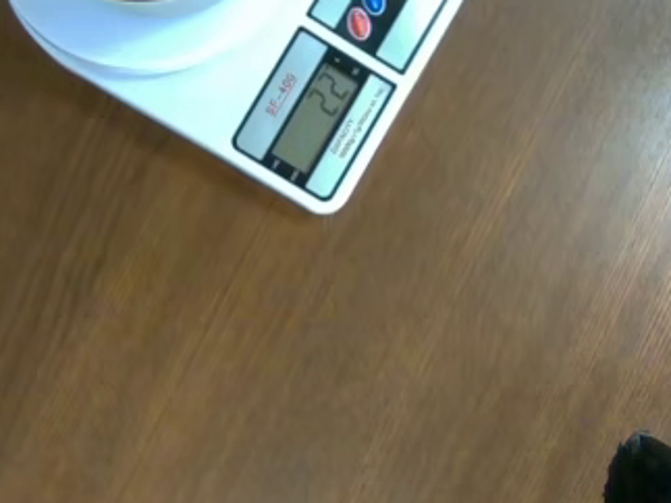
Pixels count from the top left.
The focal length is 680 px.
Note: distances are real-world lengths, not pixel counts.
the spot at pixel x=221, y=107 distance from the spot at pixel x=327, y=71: 0.05 metres.
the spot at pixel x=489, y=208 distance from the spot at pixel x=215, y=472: 0.19 metres.
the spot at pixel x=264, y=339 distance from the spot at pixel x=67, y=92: 0.16 metres.
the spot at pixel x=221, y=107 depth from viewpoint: 0.32 metres.
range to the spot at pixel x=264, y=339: 0.34 metres.
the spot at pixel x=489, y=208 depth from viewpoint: 0.35 metres.
